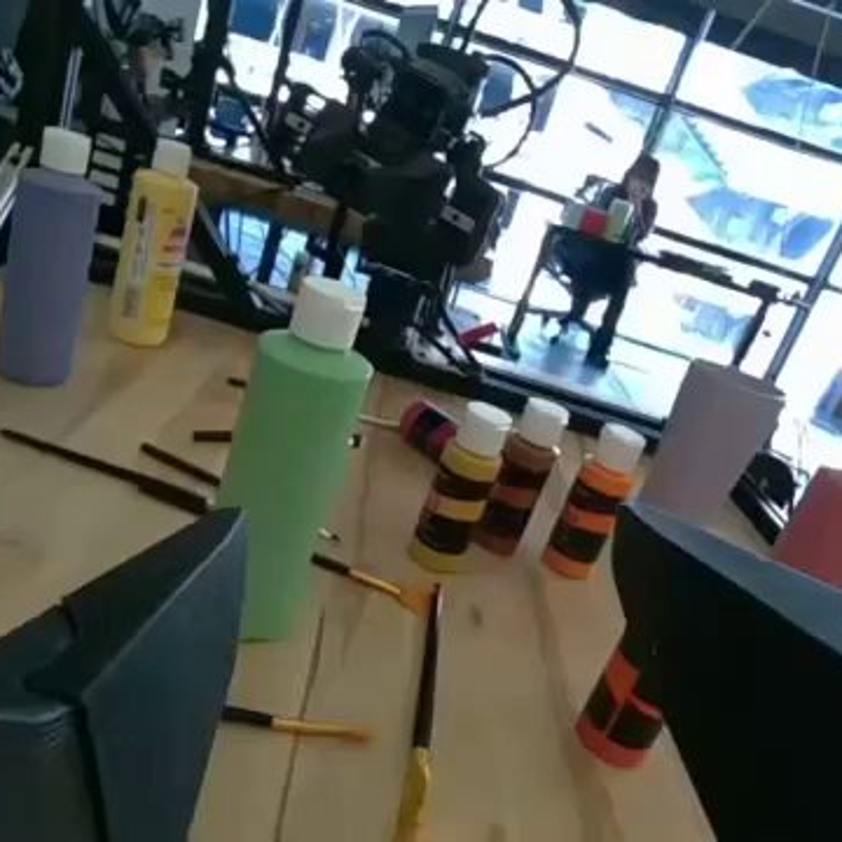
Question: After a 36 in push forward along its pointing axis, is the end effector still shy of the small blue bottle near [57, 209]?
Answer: nope

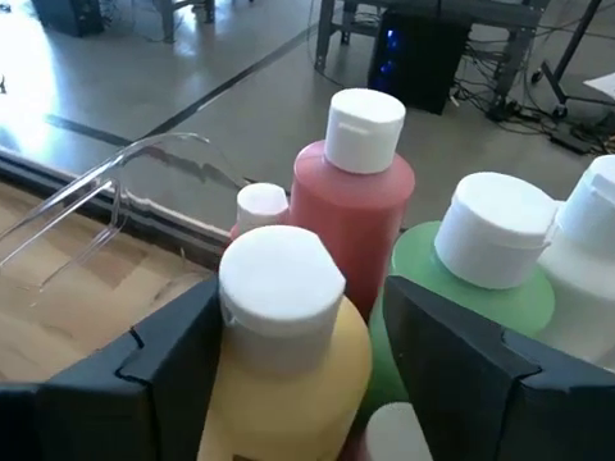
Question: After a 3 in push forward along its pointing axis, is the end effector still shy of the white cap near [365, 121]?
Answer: nope

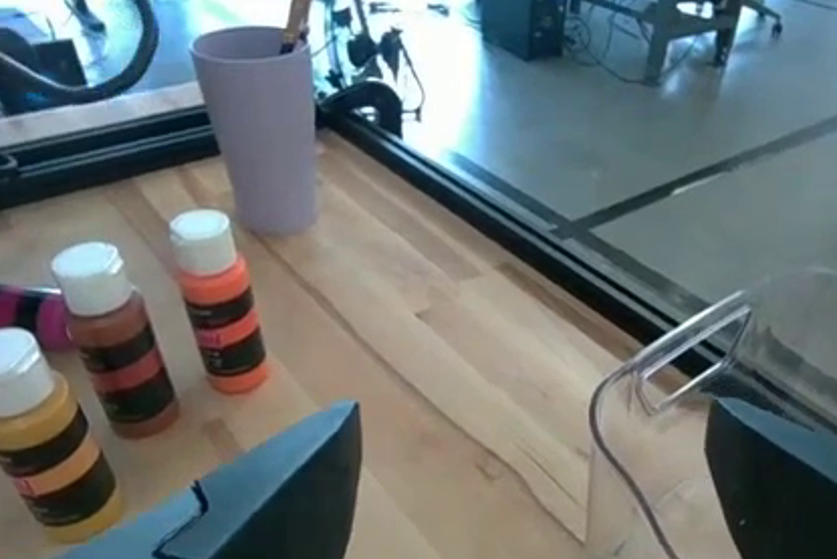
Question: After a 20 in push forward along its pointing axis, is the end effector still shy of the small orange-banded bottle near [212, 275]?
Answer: nope

